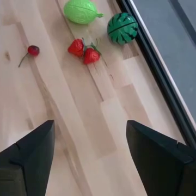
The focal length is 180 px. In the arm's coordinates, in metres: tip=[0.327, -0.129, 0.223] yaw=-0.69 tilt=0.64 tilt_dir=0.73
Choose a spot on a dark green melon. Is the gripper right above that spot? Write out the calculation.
Dark green melon: pixel (121, 28)
Where the gripper would land: (70, 140)
Error right in the picture ≈ 0.092 m
Error up in the picture ≈ 0.209 m
Picture right, in the arm's axes = (cos(yaw), sin(yaw)) = (cos(-0.69), sin(-0.69)) = (0.771, -0.637)
Picture up, in the arm's axes = (-sin(yaw), cos(yaw)) = (0.637, 0.771)
Move = error right · picture right + error up · picture up = 0.092 · (0.771, -0.637) + 0.209 · (0.637, 0.771) = (0.204, 0.103) m
Target = tip + move = (0.327, -0.129) + (0.204, 0.103) = (0.531, -0.026) m
Length of the move = √(0.204² + 0.103²) = 0.229 m
Lined up (within 0.02 m)? 0.229 ≥ 0.02, so no
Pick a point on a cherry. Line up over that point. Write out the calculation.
Cherry: pixel (32, 51)
Where the gripper would land: (70, 140)
Error right in the picture ≈ -0.078 m
Error up in the picture ≈ 0.167 m
Picture right, in the arm's axes = (cos(yaw), sin(yaw)) = (cos(-0.69), sin(-0.69)) = (0.771, -0.637)
Picture up, in the arm's axes = (-sin(yaw), cos(yaw)) = (0.637, 0.771)
Move = error right · picture right + error up · picture up = -0.078 · (0.771, -0.637) + 0.167 · (0.637, 0.771) = (0.046, 0.178) m
Target = tip + move = (0.327, -0.129) + (0.046, 0.178) = (0.373, 0.049) m
Length of the move = √(0.046² + 0.178²) = 0.184 m
Lined up to begin with (within 0.02 m)? 0.184 ≥ 0.02, so no
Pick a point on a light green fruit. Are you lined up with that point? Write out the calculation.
Light green fruit: pixel (81, 11)
Where the gripper would land: (70, 140)
Error right in the picture ≈ 0.015 m
Error up in the picture ≈ 0.249 m
Picture right, in the arm's axes = (cos(yaw), sin(yaw)) = (cos(-0.69), sin(-0.69)) = (0.771, -0.637)
Picture up, in the arm's axes = (-sin(yaw), cos(yaw)) = (0.637, 0.771)
Move = error right · picture right + error up · picture up = 0.015 · (0.771, -0.637) + 0.249 · (0.637, 0.771) = (0.170, 0.182) m
Target = tip + move = (0.327, -0.129) + (0.170, 0.182) = (0.497, 0.053) m
Length of the move = √(0.170² + 0.182²) = 0.249 m
Lined up (within 0.02 m)? 0.249 ≥ 0.02, so no
